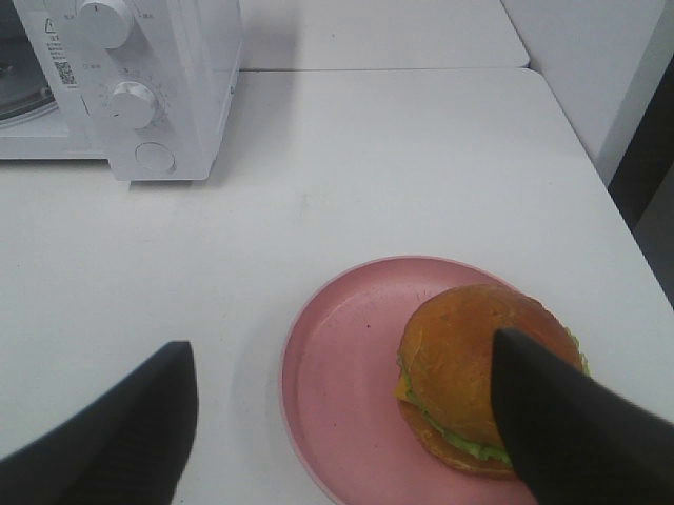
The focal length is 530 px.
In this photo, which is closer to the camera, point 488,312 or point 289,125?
point 488,312

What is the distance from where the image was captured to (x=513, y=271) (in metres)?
0.467

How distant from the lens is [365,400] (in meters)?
0.376

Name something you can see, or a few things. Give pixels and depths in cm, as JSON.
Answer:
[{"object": "burger", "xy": [453, 357], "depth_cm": 29.6}, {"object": "pink plate", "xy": [337, 389], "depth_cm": 38.2}]

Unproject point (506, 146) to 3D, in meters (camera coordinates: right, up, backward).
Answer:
(0.191, 0.098, -0.596)

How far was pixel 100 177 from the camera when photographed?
0.552 metres

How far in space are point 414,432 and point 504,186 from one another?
298 millimetres

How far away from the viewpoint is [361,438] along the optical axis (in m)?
0.357

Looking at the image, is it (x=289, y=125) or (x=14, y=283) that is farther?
(x=289, y=125)

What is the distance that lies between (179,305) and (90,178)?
0.671 feet

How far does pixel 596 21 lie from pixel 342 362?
0.449 meters

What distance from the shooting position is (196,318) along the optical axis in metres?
0.431

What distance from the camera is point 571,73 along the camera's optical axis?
2.032 feet

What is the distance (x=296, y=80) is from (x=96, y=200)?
0.984 feet

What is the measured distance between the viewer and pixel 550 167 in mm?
570

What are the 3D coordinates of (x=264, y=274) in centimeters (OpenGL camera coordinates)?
(-6.3, -3.6, -46.3)

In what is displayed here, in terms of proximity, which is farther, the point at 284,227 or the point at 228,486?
the point at 284,227

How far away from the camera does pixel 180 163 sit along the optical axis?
0.512 metres
